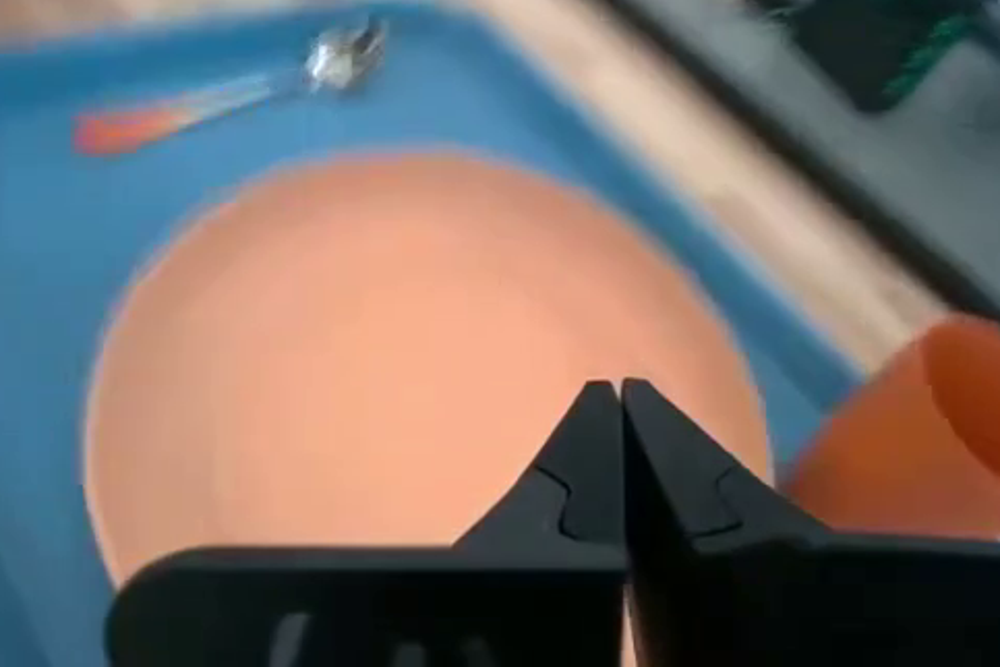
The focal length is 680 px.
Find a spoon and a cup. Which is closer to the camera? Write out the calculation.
Spoon: pixel (112, 131), depth ≈ 28.0 cm
Cup: pixel (914, 477), depth ≈ 23.0 cm
Depths: 23.0 < 28.0
Closer to the camera: cup
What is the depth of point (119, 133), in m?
0.280
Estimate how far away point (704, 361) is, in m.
0.299
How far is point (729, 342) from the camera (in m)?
0.295
